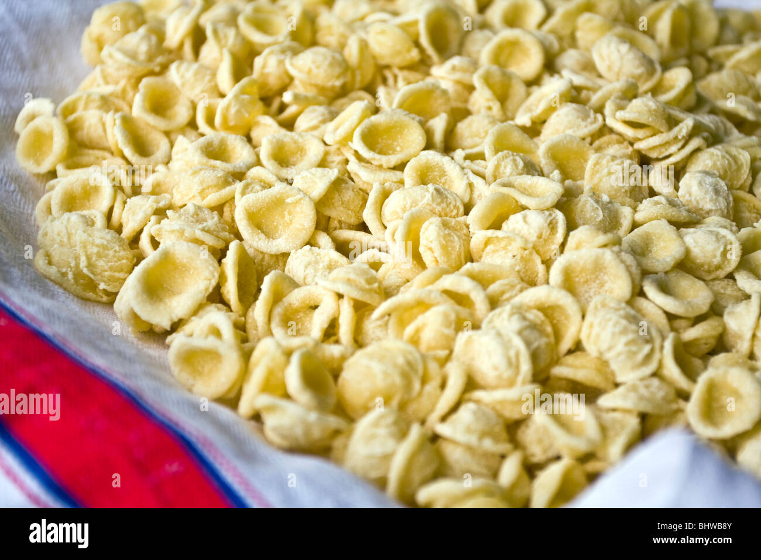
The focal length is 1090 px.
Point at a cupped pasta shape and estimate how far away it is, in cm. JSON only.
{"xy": [167, 286], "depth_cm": 20.1}
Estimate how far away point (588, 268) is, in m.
0.195
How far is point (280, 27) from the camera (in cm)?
25.3
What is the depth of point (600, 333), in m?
0.184
